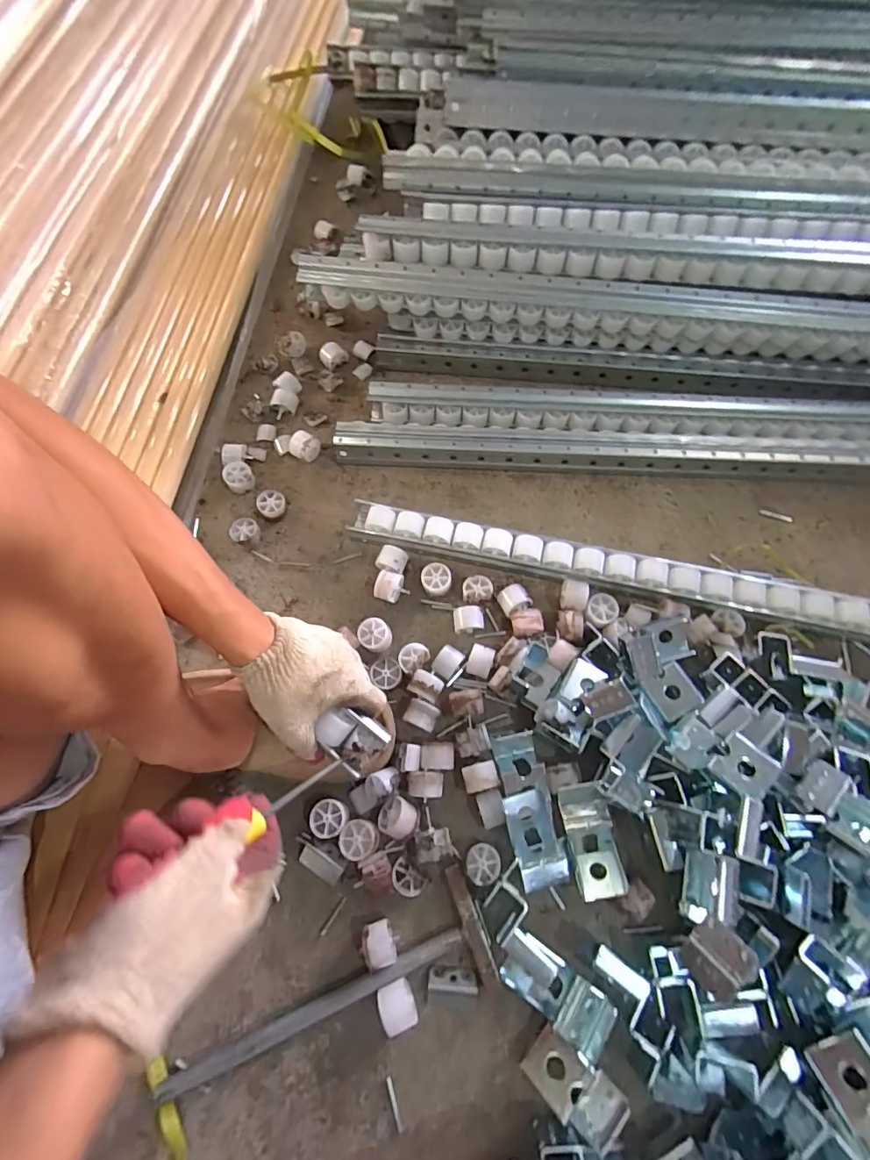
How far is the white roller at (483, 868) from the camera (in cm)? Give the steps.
Endpoints: (483, 842), (483, 888)
Actual span ≈ 4.5 cm
Span in the image = 888 − 842 = 46 px
Focal length ≈ 500 px
Depth = focal length × actual span ÷ span in the image = 500 × 4.5 ÷ 46 = 48.9 cm
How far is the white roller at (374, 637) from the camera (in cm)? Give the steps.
Endpoints: (375, 617), (375, 654)
Actual span ≈ 4.3 cm
Span in the image = 654 − 617 = 37 px
Depth = focal length × actual span ÷ span in the image = 500 × 4.3 ÷ 37 = 58.1 cm
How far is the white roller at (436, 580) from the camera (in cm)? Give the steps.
Endpoints: (436, 562), (436, 598)
Actual span ≈ 4.4 cm
Span in the image = 598 − 562 = 36 px
Depth = focal length × actual span ÷ span in the image = 500 × 4.4 ÷ 36 = 61.1 cm
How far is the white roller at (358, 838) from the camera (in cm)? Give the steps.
Endpoints: (358, 818), (358, 863)
Actual span ≈ 4.4 cm
Span in the image = 863 − 818 = 45 px
Depth = focal length × actual span ÷ span in the image = 500 × 4.4 ÷ 45 = 48.9 cm
